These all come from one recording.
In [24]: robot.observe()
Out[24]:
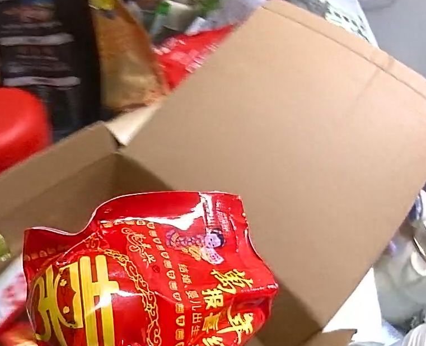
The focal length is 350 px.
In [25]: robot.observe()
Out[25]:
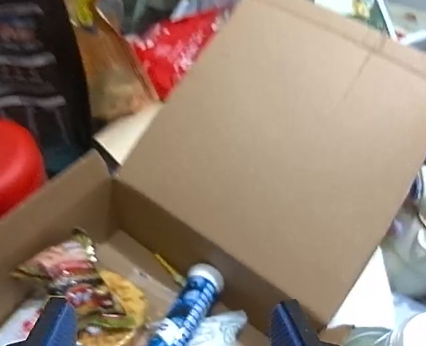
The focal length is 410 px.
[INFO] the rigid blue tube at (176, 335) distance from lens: 29 centimeters
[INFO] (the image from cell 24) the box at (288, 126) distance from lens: 29 centimeters
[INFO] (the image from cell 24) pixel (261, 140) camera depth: 29 centimeters
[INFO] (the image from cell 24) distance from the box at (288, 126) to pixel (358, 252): 11 centimeters
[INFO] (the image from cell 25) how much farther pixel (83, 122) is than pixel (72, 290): 12 centimeters
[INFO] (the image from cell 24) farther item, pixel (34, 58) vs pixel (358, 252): pixel (34, 58)
